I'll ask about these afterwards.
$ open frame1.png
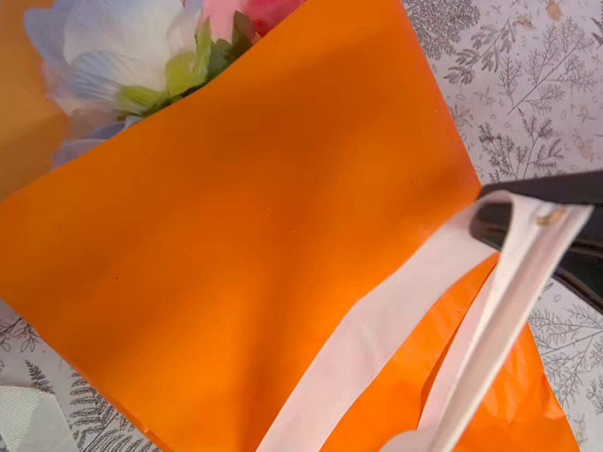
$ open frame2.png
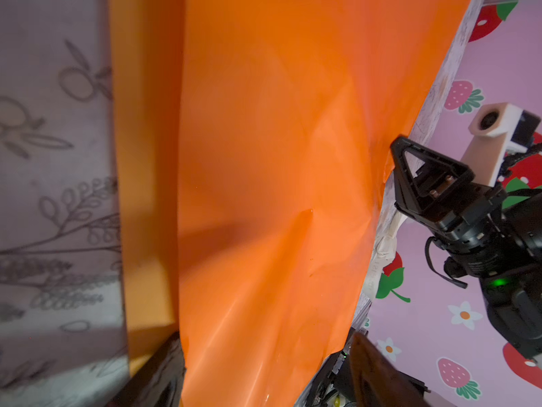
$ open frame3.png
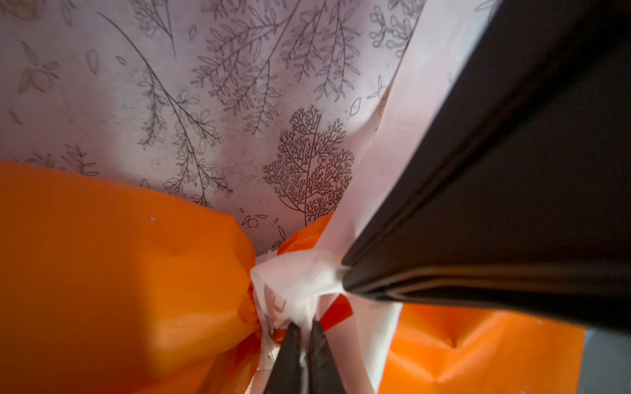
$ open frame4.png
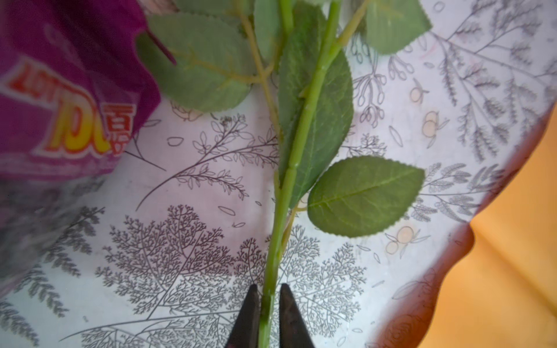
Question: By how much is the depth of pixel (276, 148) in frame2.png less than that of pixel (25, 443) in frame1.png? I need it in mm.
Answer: 157

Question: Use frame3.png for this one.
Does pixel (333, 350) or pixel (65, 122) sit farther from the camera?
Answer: pixel (65, 122)

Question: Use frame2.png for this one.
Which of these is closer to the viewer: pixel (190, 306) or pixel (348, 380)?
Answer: pixel (190, 306)

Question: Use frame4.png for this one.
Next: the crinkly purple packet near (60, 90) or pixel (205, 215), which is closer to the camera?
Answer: crinkly purple packet near (60, 90)

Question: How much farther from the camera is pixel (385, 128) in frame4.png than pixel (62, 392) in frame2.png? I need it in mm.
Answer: 42

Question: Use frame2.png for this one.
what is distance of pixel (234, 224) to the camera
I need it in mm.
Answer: 92

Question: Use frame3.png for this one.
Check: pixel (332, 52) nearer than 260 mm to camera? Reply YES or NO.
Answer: YES

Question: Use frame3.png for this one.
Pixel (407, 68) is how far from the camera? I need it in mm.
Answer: 119

